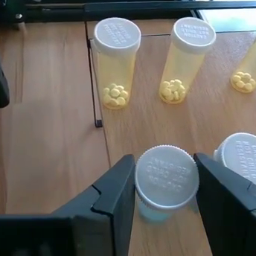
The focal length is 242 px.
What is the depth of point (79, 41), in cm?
40.9
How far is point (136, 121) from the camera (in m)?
0.176
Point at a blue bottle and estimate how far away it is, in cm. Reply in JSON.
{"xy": [166, 179], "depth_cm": 9.5}
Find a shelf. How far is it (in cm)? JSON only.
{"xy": [213, 122], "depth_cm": 18.4}
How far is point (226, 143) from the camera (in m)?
0.107
